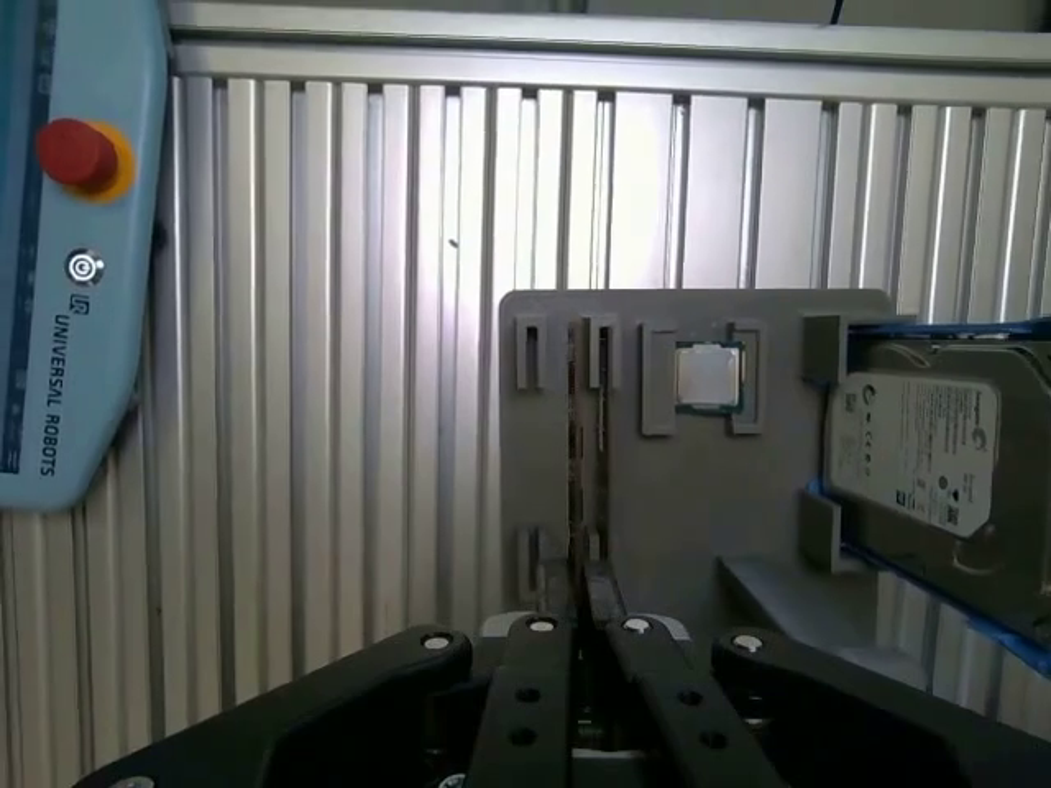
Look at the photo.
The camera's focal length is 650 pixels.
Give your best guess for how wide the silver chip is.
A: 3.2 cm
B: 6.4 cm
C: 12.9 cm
A: 3.2 cm
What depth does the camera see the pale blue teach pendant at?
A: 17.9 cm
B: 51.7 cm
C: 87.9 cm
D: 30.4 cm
D: 30.4 cm
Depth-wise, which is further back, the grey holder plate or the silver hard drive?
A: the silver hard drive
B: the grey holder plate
B: the grey holder plate
